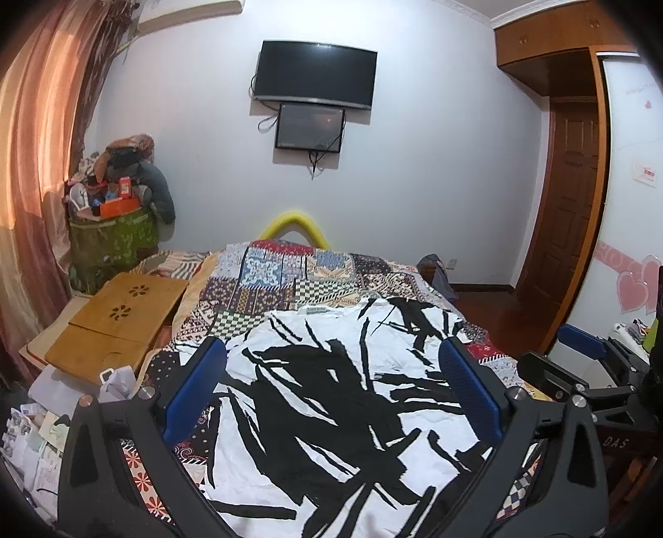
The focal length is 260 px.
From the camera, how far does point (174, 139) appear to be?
131.5 centimetres

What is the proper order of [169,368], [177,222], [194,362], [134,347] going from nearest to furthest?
[194,362], [169,368], [134,347], [177,222]

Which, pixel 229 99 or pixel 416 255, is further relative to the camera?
pixel 416 255

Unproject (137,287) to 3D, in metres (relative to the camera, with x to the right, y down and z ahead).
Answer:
(-0.677, 0.071, 0.694)

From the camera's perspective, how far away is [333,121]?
4.477ft

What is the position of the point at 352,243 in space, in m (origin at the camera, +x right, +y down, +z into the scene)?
(0.146, -0.173, 1.794)

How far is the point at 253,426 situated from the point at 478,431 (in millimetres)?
317

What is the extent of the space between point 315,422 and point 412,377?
0.638ft

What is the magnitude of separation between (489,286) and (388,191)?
1.440 meters

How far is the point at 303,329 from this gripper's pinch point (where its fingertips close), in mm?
409

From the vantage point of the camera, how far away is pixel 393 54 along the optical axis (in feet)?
4.117

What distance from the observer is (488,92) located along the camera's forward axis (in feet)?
4.602

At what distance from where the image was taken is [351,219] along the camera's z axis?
1.722 m

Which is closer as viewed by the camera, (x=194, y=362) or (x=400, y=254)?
(x=194, y=362)

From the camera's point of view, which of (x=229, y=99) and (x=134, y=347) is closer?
(x=134, y=347)

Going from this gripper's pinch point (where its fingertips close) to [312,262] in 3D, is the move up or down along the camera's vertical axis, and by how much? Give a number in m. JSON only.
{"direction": "up", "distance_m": 0.053}

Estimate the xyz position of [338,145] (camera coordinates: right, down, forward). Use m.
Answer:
(0.038, -0.748, 1.434)

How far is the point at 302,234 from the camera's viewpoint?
1700 millimetres

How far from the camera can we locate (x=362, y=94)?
1314 mm

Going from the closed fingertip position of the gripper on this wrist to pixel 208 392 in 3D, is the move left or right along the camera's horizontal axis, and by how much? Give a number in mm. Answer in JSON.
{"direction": "left", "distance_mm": 51}

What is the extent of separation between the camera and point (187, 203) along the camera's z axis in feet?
4.941

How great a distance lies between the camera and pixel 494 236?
194.7cm

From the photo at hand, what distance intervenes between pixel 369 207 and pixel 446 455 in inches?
63.56

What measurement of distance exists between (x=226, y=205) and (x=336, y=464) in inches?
64.55

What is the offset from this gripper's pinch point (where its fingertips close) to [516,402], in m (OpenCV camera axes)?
(0.061, 0.010, -0.072)

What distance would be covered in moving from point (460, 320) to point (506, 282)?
2.226 m

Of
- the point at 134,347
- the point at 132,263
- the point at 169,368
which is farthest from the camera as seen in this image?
the point at 132,263
